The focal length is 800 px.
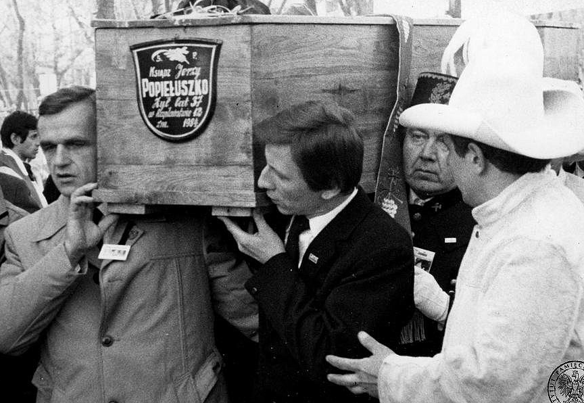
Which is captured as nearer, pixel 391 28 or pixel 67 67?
pixel 391 28

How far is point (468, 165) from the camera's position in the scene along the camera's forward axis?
6.45 feet

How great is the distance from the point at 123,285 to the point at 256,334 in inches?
21.5

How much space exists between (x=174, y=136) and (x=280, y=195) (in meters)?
0.47

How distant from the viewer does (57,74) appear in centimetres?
1173

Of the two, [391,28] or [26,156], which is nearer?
[391,28]

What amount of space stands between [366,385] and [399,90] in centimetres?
123

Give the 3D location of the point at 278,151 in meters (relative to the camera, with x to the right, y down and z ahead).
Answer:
(-0.04, -0.15, 2.41)

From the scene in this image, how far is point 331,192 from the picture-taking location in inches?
95.8

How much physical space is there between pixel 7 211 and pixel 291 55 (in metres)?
1.71

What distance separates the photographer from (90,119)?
299 cm

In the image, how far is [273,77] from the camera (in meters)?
2.56

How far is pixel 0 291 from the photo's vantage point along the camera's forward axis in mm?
2886

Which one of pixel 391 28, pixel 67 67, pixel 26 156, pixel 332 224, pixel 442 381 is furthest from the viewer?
pixel 67 67

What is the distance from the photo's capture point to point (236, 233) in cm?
263

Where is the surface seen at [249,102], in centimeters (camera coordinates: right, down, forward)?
(-13, -31, 250)

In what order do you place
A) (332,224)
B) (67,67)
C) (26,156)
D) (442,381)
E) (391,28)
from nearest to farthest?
(442,381) < (332,224) < (391,28) < (26,156) < (67,67)

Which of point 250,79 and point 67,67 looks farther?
point 67,67

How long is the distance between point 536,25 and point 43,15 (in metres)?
9.43

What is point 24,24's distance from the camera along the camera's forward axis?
455 inches

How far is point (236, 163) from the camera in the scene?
2567 mm

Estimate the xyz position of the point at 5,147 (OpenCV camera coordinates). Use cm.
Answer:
(-288, -55, 811)

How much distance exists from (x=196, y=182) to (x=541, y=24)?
69.5 inches
